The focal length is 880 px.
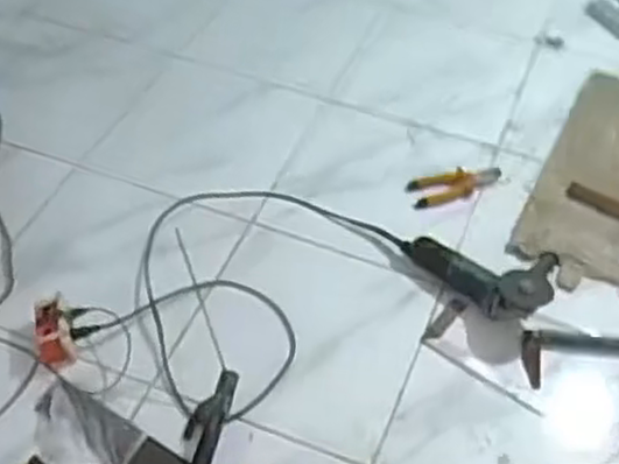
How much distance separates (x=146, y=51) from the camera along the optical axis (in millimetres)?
2382

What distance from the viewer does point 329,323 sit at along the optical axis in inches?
66.93

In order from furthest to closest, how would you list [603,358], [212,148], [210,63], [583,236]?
[210,63] → [212,148] → [583,236] → [603,358]

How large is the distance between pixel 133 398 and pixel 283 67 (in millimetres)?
1084

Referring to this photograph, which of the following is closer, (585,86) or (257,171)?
(257,171)

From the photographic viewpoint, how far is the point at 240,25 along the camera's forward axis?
8.147 ft

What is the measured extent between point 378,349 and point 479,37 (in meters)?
1.13

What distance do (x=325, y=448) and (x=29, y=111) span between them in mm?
1157

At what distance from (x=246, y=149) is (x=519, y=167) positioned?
63.2 centimetres

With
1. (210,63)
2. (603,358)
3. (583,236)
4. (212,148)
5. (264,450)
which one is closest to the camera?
(264,450)

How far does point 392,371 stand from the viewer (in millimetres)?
1617

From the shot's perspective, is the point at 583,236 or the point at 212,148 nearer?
the point at 583,236

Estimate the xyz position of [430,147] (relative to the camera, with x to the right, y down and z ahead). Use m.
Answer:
(0.285, -0.199, 2.066)

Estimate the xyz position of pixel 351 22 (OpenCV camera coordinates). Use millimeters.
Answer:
(117, -584, 2458)

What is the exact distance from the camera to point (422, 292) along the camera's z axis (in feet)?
5.69

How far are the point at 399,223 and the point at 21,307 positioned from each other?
30.78 inches

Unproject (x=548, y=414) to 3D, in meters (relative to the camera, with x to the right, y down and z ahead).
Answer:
(0.427, 0.326, 1.567)

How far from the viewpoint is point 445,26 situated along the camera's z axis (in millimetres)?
2467

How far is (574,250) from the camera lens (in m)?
1.81

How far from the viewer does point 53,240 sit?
6.011 feet

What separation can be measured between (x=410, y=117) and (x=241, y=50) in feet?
1.71

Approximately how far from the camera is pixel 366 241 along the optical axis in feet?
6.03
